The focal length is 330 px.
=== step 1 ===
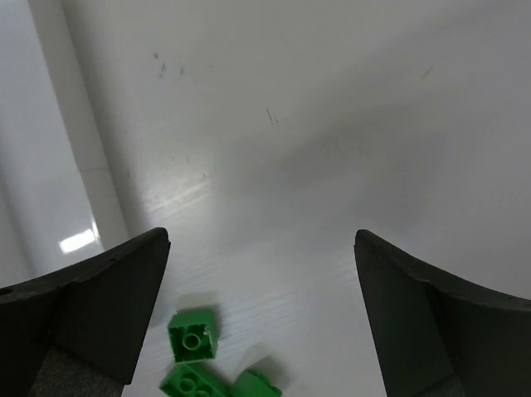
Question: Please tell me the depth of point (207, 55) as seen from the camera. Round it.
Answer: 24 cm.

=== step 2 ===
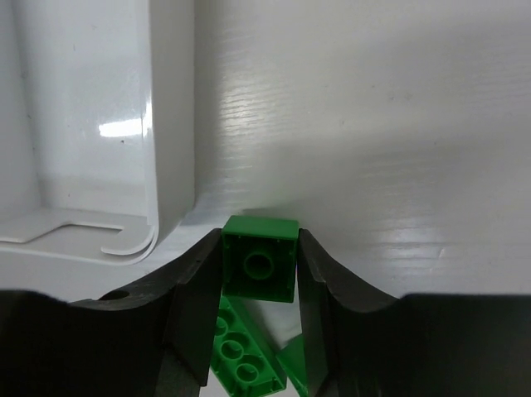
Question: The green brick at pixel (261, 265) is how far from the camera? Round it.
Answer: 14 cm.

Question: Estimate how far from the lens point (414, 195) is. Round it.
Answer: 15 cm.

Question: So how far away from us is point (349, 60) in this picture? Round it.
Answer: 13 cm.

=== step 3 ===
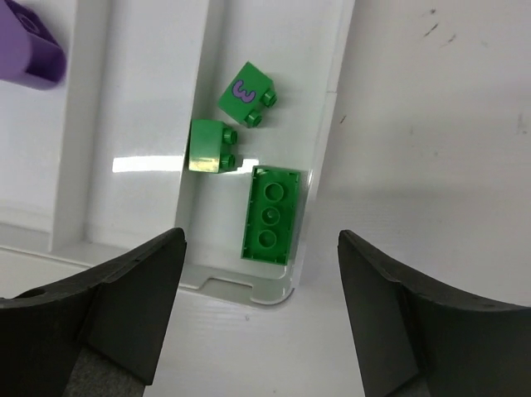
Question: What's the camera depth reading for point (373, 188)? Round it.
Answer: 22 cm.

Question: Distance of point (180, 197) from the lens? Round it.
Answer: 21 cm.

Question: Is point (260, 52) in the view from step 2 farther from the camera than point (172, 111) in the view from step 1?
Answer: No.

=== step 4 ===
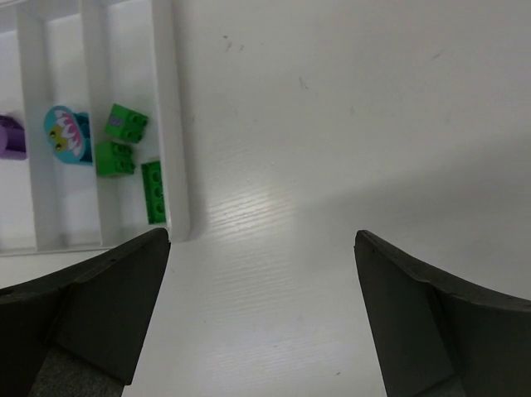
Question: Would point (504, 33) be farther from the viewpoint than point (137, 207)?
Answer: No.

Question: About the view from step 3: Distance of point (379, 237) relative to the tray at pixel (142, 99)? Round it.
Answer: 19 cm.

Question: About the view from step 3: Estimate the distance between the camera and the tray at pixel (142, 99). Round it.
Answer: 23 cm.

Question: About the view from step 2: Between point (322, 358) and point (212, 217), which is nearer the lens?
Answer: Point (322, 358).

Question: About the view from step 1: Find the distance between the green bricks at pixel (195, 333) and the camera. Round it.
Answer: 24 cm.

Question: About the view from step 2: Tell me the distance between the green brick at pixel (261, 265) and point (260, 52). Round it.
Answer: 9 cm.

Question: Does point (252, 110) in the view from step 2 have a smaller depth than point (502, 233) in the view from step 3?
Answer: Yes.

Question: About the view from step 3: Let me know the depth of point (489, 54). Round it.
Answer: 21 cm.

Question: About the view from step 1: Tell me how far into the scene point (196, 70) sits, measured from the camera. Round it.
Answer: 24 cm.

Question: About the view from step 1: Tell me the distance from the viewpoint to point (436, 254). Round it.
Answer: 26 cm.

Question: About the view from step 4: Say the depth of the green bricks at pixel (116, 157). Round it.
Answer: 32 cm.

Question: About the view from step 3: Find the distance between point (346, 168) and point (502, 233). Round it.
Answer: 12 cm.

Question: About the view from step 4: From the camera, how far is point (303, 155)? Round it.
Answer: 31 cm.

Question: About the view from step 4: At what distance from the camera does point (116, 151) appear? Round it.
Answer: 32 cm.

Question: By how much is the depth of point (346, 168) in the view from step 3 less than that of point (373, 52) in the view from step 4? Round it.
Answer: 7 cm.

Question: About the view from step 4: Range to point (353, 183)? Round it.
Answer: 30 cm.

